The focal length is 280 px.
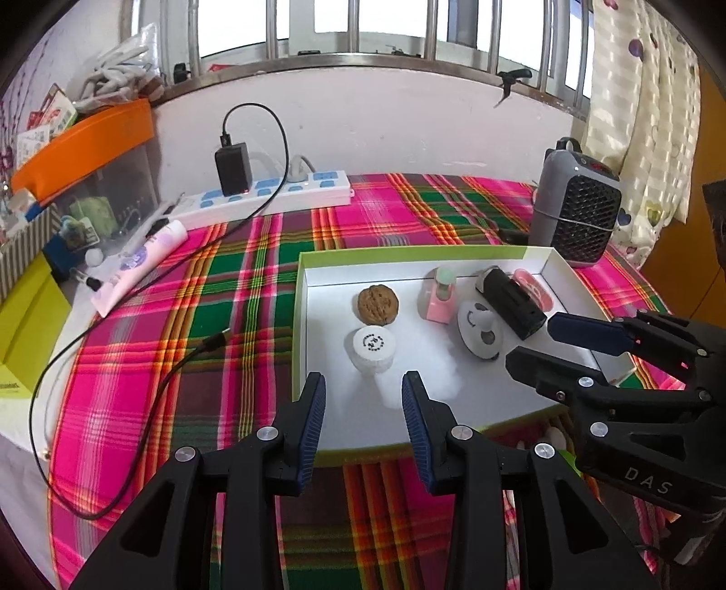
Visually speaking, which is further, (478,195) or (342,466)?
(478,195)

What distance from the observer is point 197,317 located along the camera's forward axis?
0.677 ft

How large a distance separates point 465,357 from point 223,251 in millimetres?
261

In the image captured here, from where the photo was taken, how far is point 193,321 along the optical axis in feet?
0.666

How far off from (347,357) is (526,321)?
13.6cm

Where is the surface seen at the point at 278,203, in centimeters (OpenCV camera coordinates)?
(-10.6, -13.2, 32.3)

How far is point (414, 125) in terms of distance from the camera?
428 millimetres

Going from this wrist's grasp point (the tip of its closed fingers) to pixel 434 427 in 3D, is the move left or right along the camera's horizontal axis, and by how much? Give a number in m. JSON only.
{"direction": "right", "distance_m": 0.023}

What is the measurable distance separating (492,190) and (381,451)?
1.513ft

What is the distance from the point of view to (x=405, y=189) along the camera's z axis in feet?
1.281

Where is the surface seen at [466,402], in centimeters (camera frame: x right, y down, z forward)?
(6.5, 5.9, 16.0)

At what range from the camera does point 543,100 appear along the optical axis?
0.384m

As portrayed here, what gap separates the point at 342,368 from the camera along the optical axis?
17.7 centimetres

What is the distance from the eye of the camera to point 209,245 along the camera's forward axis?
0.926 ft

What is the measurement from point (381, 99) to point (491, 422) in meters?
0.498

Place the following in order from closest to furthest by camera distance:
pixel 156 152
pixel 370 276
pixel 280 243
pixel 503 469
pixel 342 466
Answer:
pixel 503 469, pixel 342 466, pixel 370 276, pixel 280 243, pixel 156 152

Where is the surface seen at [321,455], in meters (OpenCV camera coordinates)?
(-0.018, 0.066, 0.111)

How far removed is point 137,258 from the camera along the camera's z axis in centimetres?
23.2

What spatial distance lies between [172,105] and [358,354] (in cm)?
52.4

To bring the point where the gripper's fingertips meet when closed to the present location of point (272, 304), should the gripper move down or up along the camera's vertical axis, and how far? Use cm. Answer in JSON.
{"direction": "up", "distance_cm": 3.8}

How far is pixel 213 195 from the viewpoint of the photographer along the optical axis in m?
0.330

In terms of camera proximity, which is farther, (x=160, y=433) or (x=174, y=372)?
(x=174, y=372)

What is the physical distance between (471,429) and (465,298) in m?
0.160

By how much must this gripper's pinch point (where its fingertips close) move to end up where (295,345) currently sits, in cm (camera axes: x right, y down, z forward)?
(-3.7, -1.4, 2.0)

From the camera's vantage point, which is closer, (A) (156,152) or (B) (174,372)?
(B) (174,372)

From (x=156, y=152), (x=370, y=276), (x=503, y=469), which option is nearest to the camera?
(x=503, y=469)

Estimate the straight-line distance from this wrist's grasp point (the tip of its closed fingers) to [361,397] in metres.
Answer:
0.038
